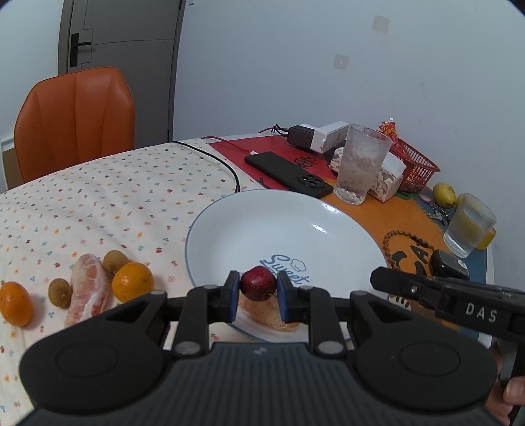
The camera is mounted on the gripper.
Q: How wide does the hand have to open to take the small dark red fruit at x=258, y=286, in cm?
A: 2.1cm.
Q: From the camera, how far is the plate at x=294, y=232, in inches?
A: 11.6in.
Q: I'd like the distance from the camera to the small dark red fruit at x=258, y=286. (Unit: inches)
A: 5.5in.
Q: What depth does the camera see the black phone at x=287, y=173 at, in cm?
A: 42.7cm.
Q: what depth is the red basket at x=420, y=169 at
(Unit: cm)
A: 45.4cm.
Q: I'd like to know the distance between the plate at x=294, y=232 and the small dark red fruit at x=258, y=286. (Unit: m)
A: 0.164m.
